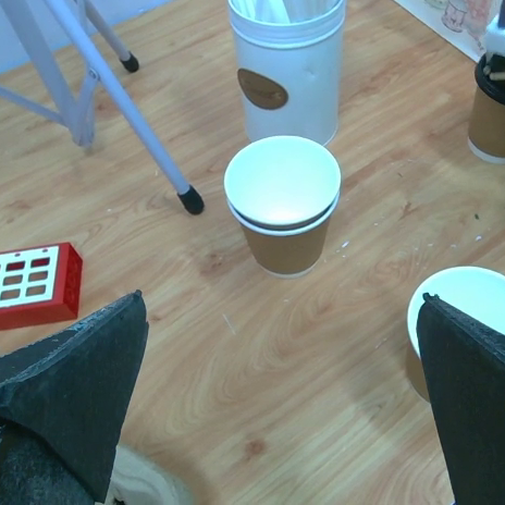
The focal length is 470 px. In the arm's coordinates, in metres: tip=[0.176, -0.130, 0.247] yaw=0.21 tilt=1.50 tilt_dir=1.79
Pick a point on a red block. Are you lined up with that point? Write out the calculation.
Red block: at (16, 286)
Where the gripper would land if it went straight down: (303, 457)
Error right in the image: about -0.241 m
Error up in the image: about 0.129 m
Image right, in the arm's axes = (cos(yaw), sin(yaw)) = (cos(0.21), sin(0.21)) = (0.978, 0.208)
Image up, in the arm's axes = (-sin(yaw), cos(yaw)) = (-0.208, 0.978)
Move = error right * image right + error up * image up = -0.241 * (0.978, 0.208) + 0.129 * (-0.208, 0.978) = (-0.263, 0.076) m
Goal = tip + move = (0.176, -0.130) + (-0.263, 0.076) = (-0.087, -0.054) m
Distance to move = sqrt((-0.263)^2 + 0.076^2) = 0.274 m
Lined up (within 0.02 m)? 0.274 >= 0.02, so no
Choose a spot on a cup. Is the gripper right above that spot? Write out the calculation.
Cup: at (288, 53)
Where the gripper would land if it went straight down: (303, 457)
Error right in the image: about -0.004 m
Error up in the image: about 0.302 m
Image right, in the arm's axes = (cos(yaw), sin(yaw)) = (cos(0.21), sin(0.21)) = (0.978, 0.208)
Image up, in the arm's axes = (-sin(yaw), cos(yaw)) = (-0.208, 0.978)
Move = error right * image right + error up * image up = -0.004 * (0.978, 0.208) + 0.302 * (-0.208, 0.978) = (-0.067, 0.295) m
Goal = tip + move = (0.176, -0.130) + (-0.067, 0.295) = (0.109, 0.165) m
Distance to move = sqrt((-0.067)^2 + 0.295^2) = 0.303 m
Lined up (within 0.02 m)? 0.303 >= 0.02, so no
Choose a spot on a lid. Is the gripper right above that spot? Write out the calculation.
Lid: at (282, 179)
Where the gripper would land if it went straight down: (303, 457)
Error right in the image: about -0.010 m
Error up in the image: about 0.177 m
Image right, in the arm's axes = (cos(yaw), sin(yaw)) = (cos(0.21), sin(0.21)) = (0.978, 0.208)
Image up, in the arm's axes = (-sin(yaw), cos(yaw)) = (-0.208, 0.978)
Move = error right * image right + error up * image up = -0.010 * (0.978, 0.208) + 0.177 * (-0.208, 0.978) = (-0.047, 0.171) m
Goal = tip + move = (0.176, -0.130) + (-0.047, 0.171) = (0.129, 0.041) m
Distance to move = sqrt((-0.047)^2 + 0.171^2) = 0.177 m
Lined up (within 0.02 m)? 0.177 >= 0.02, so no
